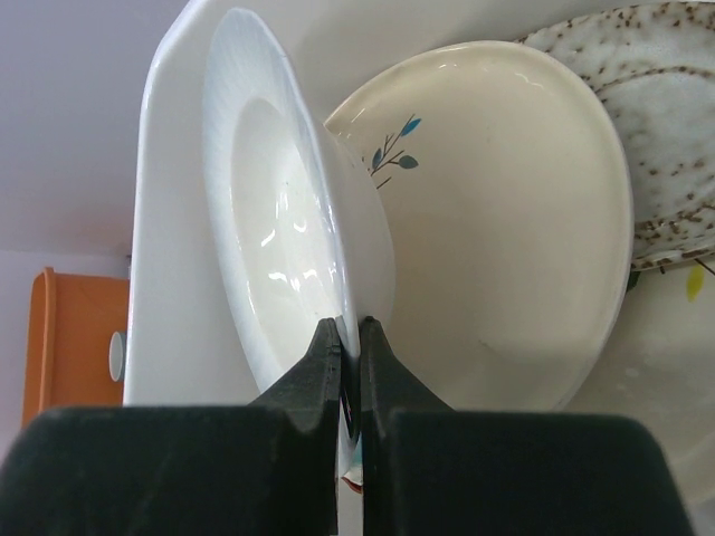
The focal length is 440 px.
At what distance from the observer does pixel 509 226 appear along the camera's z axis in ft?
0.57

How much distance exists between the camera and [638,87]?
6.83 inches

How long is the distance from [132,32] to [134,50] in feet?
0.07

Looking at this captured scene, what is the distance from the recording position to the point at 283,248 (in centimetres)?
22.3

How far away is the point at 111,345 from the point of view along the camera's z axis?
634mm

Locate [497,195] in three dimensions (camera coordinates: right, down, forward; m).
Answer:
(0.057, -0.031, 0.179)

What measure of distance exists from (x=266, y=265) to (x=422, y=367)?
0.323 feet

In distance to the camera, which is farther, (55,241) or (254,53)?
(55,241)

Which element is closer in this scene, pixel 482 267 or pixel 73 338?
pixel 482 267

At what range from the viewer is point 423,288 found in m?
0.20

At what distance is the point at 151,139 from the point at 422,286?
0.19 meters

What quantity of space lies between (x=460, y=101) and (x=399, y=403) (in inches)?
6.48

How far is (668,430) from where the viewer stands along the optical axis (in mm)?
147

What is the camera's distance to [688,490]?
137 mm

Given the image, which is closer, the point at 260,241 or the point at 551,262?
the point at 551,262

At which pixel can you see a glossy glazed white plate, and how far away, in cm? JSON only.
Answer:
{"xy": [279, 223], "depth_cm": 22.4}

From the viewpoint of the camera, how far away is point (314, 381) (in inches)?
3.58

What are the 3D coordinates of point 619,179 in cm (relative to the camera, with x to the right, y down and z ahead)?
(9.0, -3.2, 14.9)
